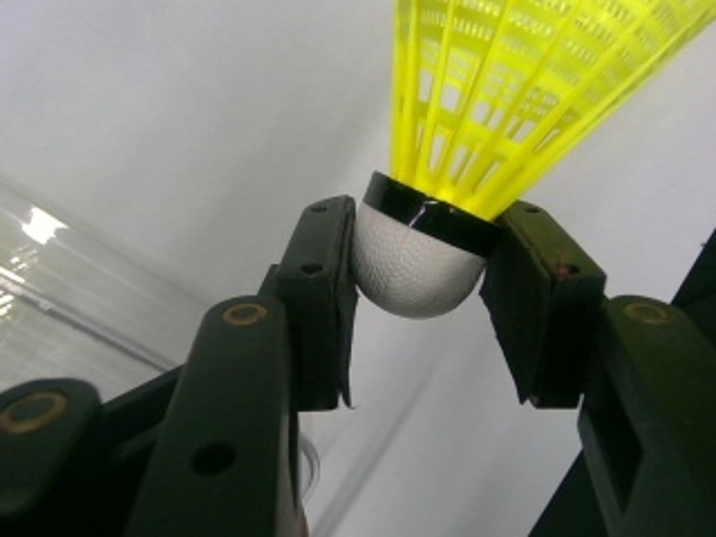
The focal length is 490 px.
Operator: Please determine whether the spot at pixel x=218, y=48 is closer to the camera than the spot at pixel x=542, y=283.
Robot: no
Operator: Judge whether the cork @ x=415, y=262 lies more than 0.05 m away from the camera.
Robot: yes
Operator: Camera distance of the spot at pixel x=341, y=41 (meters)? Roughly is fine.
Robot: That's 0.18 m.
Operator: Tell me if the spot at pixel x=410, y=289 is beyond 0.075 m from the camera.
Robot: yes
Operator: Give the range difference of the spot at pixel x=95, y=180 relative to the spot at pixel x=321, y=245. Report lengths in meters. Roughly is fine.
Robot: 0.09 m behind.
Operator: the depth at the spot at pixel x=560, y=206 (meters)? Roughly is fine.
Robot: Somewhere near 0.19 m.
